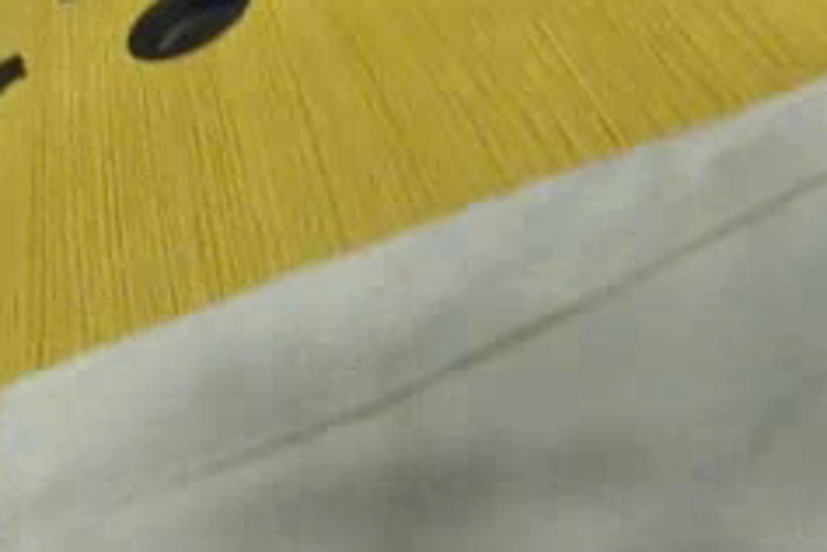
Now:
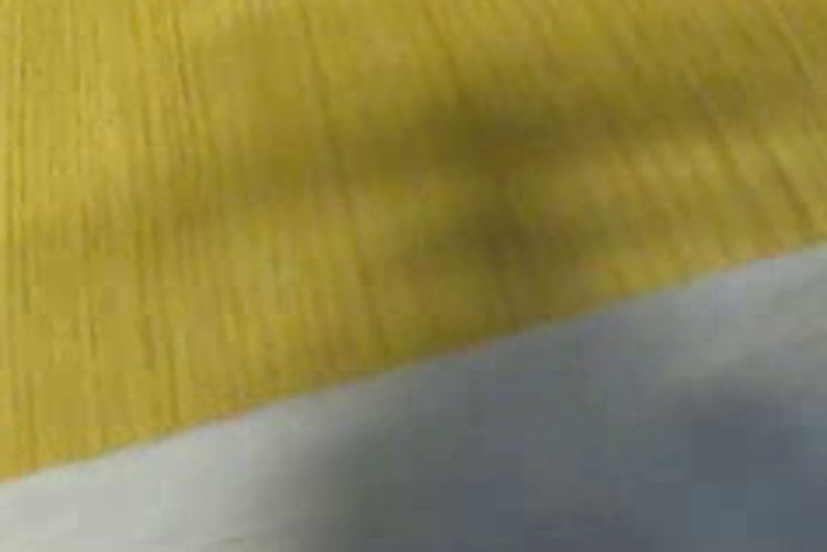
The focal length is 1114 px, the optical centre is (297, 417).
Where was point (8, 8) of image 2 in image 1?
[94, 90]
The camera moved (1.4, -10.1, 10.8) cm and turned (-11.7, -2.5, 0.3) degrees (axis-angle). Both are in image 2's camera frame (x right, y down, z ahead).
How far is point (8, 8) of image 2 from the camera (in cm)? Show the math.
Match in image 1: (94, 90)
Lens distortion: too large to triangulate
Estimated depth ≈ 26.6 cm
